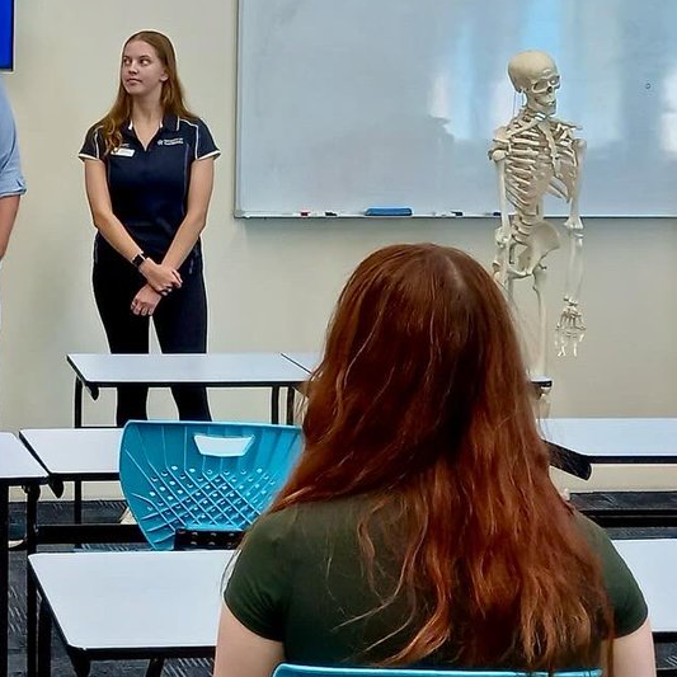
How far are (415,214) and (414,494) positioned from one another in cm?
474

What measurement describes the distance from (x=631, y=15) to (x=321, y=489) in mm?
5061

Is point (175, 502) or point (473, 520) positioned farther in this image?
point (175, 502)

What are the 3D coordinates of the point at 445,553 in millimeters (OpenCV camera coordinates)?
(105, 213, 1755)

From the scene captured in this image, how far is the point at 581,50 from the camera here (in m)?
6.51

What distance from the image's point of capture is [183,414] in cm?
561

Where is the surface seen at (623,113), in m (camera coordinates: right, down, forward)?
(1.06, -0.84, 6.60)

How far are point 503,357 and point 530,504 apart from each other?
152 mm

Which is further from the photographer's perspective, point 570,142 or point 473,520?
point 570,142

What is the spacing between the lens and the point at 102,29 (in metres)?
6.19

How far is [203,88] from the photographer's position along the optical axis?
6288 millimetres

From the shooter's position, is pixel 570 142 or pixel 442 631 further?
pixel 570 142

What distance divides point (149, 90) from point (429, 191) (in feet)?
4.14

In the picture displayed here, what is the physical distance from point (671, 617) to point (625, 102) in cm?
446

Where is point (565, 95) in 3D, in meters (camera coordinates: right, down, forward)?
(0.84, -0.90, 6.51)

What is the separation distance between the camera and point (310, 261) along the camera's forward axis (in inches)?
255

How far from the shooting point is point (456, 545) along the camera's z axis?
1760mm

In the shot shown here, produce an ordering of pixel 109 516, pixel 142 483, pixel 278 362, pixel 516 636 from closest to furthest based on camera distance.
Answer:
pixel 516 636
pixel 142 483
pixel 278 362
pixel 109 516

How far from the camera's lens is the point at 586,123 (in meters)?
6.58

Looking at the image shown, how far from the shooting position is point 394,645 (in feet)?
5.78

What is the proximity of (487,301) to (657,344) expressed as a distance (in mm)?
5109

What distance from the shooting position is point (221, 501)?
3.27m

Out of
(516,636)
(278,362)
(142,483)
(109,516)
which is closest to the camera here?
(516,636)
